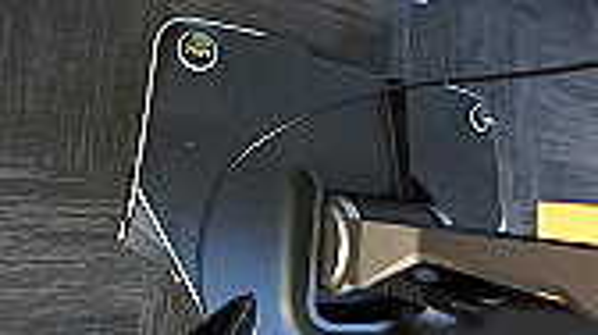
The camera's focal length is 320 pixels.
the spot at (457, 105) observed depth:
631 mm
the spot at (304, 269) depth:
417 mm
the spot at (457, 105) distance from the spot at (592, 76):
1030 mm
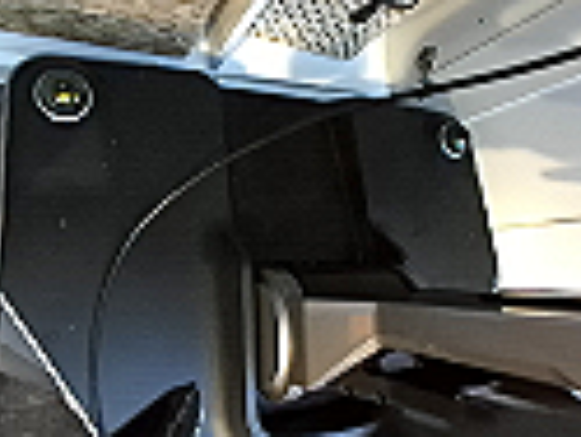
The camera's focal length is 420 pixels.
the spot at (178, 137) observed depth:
461 mm
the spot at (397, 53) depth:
877 mm
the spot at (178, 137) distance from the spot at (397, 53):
589 mm
